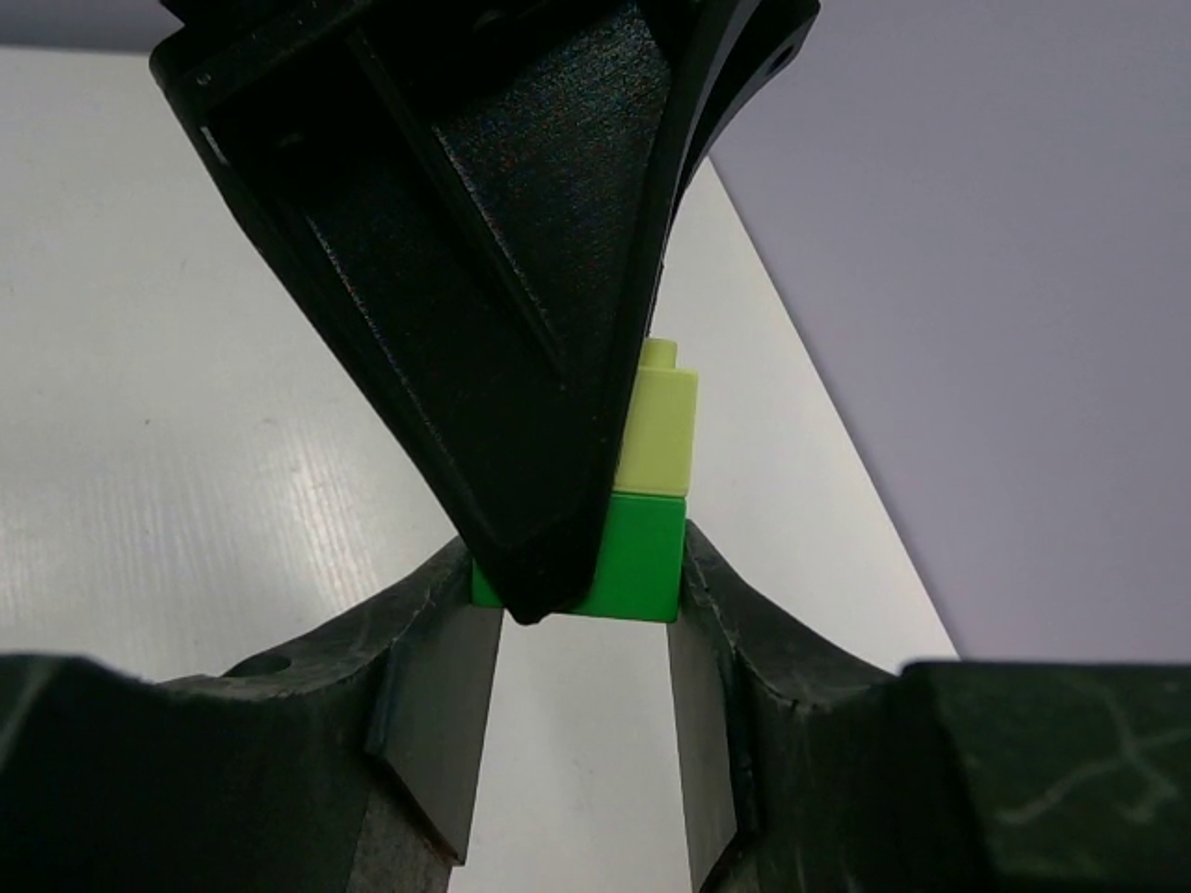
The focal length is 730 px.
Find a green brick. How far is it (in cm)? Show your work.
Location: (635, 586)
Edges: (624, 617), (636, 495)
Apparent size = √((636 − 624)² + (617 − 495)²) = 123 px
True size ≈ 1.9 cm
Distance = focal length × true size / apparent size = 730 × 1.9 / 123 = 11.3 cm
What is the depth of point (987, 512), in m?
0.525
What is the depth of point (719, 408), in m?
0.558
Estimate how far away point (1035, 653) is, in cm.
51.1
